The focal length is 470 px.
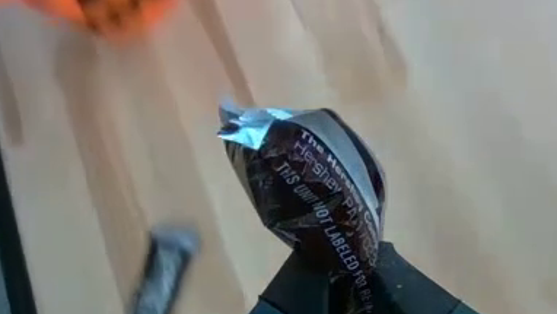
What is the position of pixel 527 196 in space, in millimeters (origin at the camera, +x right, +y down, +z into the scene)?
(118, 18, 216)

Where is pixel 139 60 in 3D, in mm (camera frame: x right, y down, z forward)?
(-90, -62, 321)

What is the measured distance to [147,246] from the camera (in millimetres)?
289

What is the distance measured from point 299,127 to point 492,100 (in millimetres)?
179

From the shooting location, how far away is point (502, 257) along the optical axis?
0.21 m

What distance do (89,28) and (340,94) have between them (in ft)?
0.57

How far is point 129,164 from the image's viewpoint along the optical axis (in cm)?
30.7

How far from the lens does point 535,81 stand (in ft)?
0.74

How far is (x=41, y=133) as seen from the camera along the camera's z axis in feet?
1.12

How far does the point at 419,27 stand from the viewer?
0.831ft

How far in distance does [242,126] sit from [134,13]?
0.25m

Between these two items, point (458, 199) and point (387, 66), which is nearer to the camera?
point (458, 199)

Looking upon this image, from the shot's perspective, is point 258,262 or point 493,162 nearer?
point 493,162

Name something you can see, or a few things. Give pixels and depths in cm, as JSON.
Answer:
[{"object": "dark brown candy bar", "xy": [312, 197], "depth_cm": 8.7}]

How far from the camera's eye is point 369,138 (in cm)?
25.1

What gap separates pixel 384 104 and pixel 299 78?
2.05 inches

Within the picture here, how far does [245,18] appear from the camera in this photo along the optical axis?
29.6 centimetres

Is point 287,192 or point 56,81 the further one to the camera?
point 56,81
